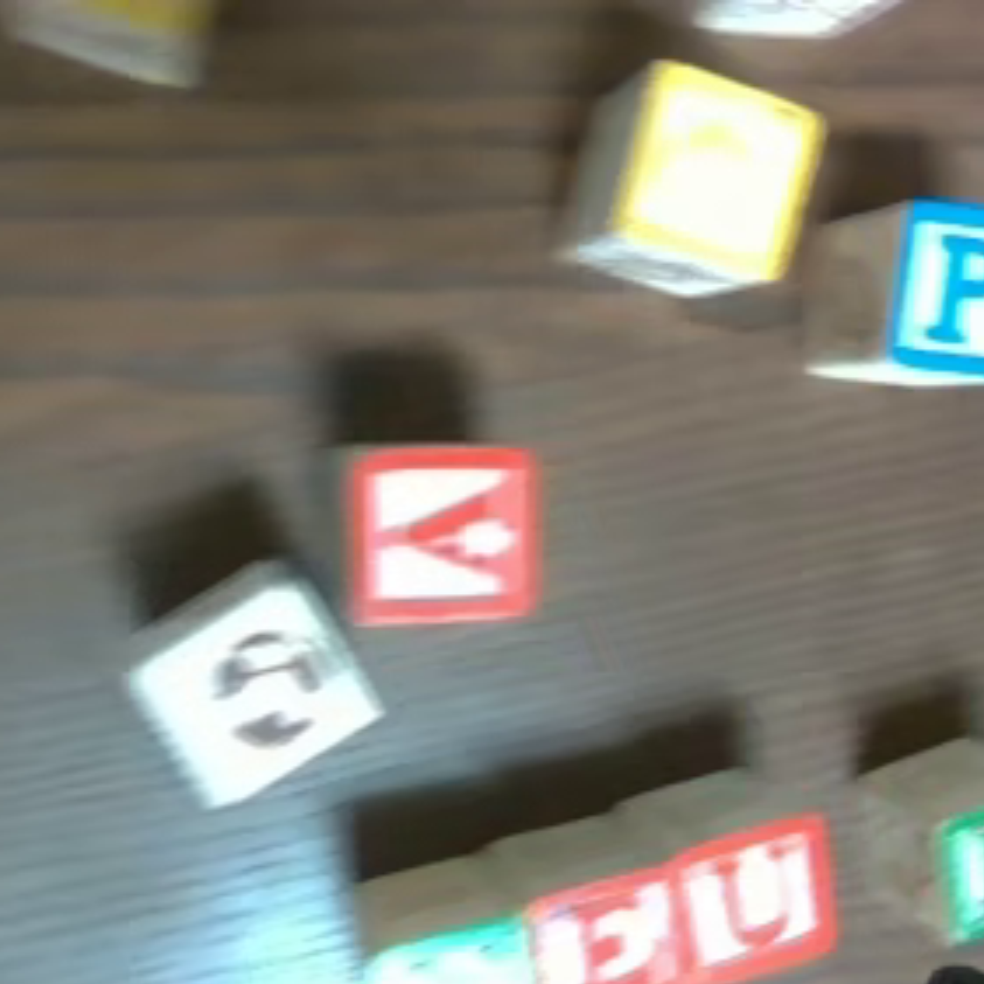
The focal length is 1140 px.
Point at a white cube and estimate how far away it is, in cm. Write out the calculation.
Pixel: (250, 684)
Opposite edges: (163, 733), (334, 631)
Apparent size = sqrt((334 - 163)^2 + (733 - 631)^2) = 199 px
True size: about 3.4 cm
Distance from the camera = focal length * true size / apparent size = 1140 * 3.4 / 199 = 19.5 cm
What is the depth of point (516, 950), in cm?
21.6
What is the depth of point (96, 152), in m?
0.20
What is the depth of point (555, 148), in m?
0.22
